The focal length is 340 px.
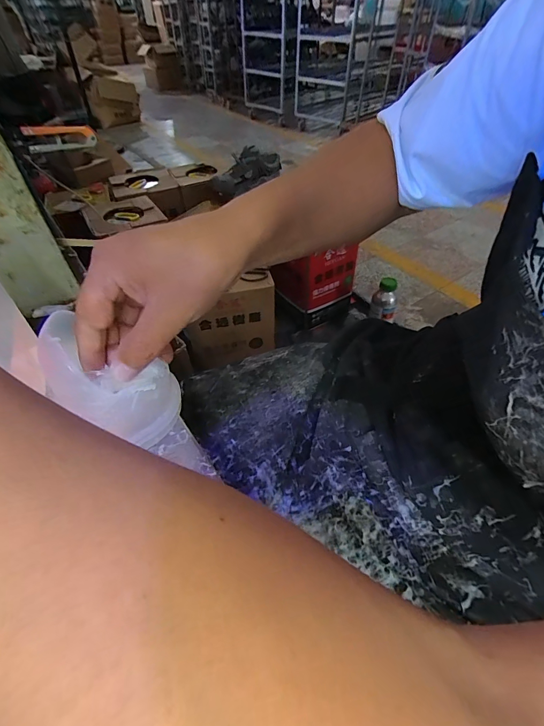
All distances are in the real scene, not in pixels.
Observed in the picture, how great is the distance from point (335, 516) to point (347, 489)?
0.036m

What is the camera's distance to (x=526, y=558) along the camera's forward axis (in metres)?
0.263

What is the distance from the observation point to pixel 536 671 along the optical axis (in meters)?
0.094

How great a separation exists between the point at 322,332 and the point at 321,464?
3.233 feet

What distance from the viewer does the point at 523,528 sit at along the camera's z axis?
0.840 ft

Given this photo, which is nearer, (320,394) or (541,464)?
(541,464)

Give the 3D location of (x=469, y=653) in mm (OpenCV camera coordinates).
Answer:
(61, 89, 104)

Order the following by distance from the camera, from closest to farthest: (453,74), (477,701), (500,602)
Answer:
(477,701) < (453,74) < (500,602)

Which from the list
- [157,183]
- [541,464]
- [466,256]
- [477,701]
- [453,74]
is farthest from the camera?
[466,256]

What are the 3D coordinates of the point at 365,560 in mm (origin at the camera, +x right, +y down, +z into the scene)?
(94, 198, 342)

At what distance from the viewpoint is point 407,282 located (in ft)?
5.664

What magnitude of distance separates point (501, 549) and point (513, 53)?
1.139ft

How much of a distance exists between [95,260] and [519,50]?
0.936 feet

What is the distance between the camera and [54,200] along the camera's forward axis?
3.991 ft

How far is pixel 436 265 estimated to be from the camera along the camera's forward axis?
1817 millimetres

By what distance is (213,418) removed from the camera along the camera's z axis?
1.425 ft

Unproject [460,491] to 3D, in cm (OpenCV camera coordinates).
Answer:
(15.9, 10.8, 28.8)

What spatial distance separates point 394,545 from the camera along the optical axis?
0.328 metres

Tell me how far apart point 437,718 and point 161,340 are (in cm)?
20.2

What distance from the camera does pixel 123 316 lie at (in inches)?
10.12

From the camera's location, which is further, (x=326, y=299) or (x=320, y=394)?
(x=326, y=299)

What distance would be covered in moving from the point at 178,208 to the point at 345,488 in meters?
1.282

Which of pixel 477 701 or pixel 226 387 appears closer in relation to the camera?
pixel 477 701
